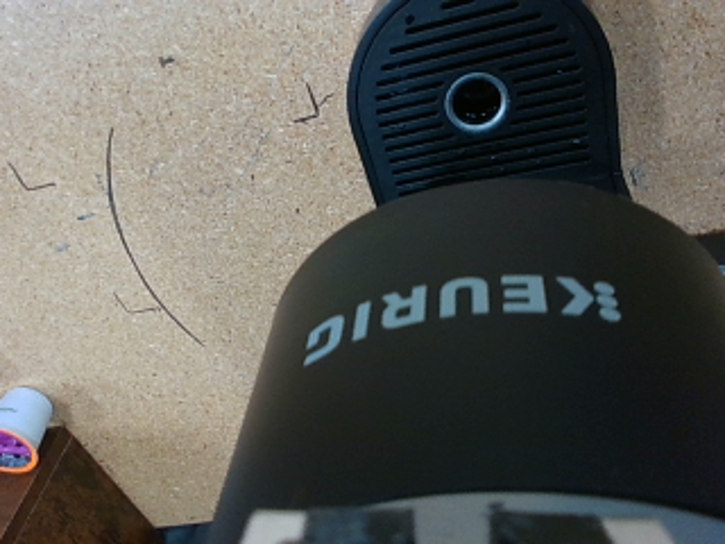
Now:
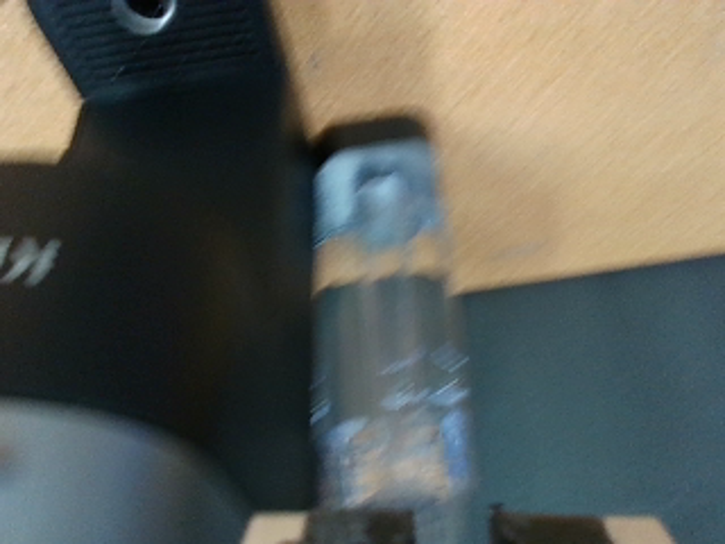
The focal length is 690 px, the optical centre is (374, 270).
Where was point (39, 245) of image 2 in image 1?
[586, 286]
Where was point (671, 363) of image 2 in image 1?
out of view
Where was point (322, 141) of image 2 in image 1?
hidden
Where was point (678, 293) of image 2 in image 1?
out of view
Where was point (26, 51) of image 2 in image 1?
[317, 172]
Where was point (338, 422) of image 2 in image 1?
out of view
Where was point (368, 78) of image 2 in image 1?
[694, 196]
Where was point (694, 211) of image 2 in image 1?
out of view
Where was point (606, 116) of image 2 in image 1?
out of view
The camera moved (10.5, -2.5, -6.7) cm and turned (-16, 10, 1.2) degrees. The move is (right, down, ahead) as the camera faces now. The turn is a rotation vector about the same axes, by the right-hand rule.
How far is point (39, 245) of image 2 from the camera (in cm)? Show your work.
Same point in image 1: (586, 286)
Lens distortion: small
With the camera's turn undone = (586, 286) rotated by (16, -10, -1.2) degrees = (462, 89)
Parallax in x = 462 - 39 = 423 px
Pixels from centre = 462 - 374 = 88 px
Depth = (focal length * move right - pixels from centre * move ahead) / parallax = (690 * 10.5 - 88 * (-6.7)) / 423 = (7245 - (-589.6)) / 423 = 7834.6 / 423 = 18.5 cm
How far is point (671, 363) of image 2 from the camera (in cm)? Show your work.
Same point in image 1: out of view, so can't triangulate
Depth by eye: about 54.9 cm
